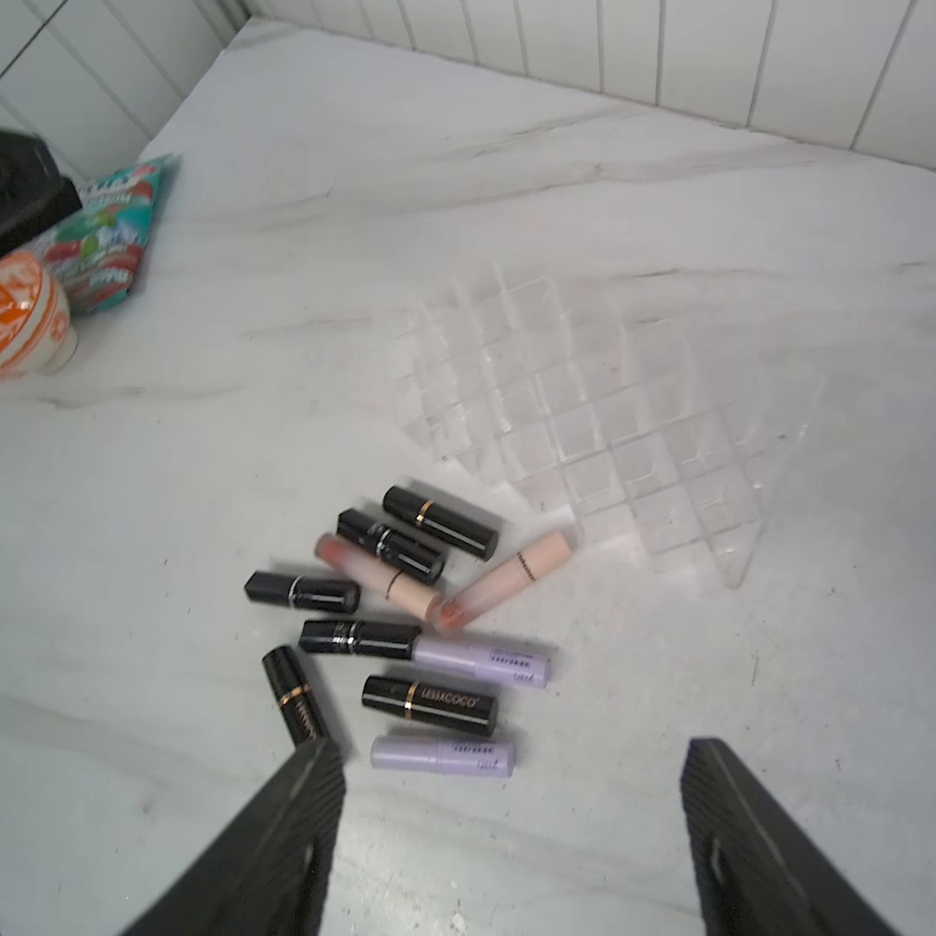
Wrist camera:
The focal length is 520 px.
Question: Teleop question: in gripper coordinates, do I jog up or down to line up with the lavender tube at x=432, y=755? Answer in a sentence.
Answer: Shift down.

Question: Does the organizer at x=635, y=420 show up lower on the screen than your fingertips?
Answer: No.

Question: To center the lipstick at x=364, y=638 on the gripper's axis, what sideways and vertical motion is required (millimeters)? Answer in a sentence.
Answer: In the end effector's frame, pointing the fingers straight at the lipstick at x=364, y=638 calls for a shift of 93 millimetres to the left and 143 millimetres down.

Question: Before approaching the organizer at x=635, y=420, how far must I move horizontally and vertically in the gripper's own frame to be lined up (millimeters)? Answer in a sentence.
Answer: It's 78 millimetres to the right and 40 millimetres down in the gripper's frame.

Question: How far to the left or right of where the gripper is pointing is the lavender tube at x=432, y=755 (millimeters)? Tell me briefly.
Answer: 47 millimetres to the left, approximately.

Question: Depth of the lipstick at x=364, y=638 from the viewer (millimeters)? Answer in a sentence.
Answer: Its depth is about 322 millimetres.

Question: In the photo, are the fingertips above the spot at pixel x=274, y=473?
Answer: No.

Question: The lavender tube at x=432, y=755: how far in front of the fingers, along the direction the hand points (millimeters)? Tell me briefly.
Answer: Around 136 millimetres forward.

